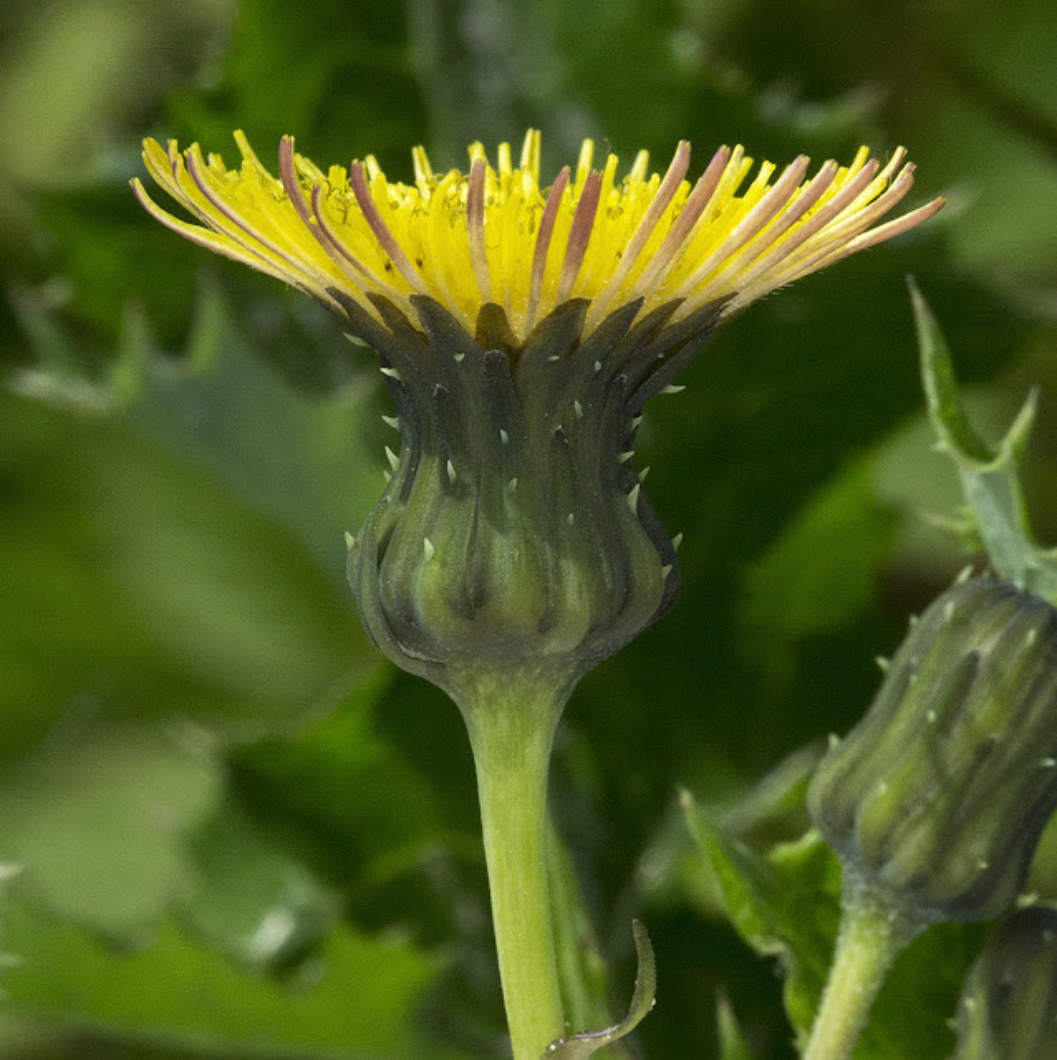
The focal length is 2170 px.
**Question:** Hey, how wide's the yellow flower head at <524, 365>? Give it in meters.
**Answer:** Somewhere near 0.021 meters.

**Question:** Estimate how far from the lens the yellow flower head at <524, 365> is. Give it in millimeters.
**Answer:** I'd say 68 millimeters.

